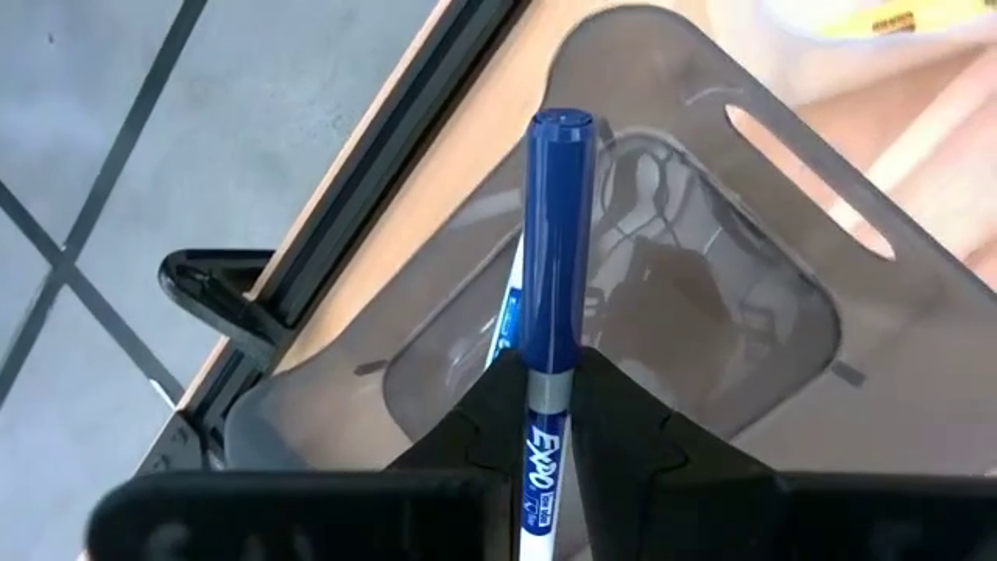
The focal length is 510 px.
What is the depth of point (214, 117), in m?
1.400
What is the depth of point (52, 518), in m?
1.715
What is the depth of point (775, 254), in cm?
19.0
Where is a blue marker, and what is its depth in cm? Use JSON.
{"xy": [563, 127], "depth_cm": 7.7}
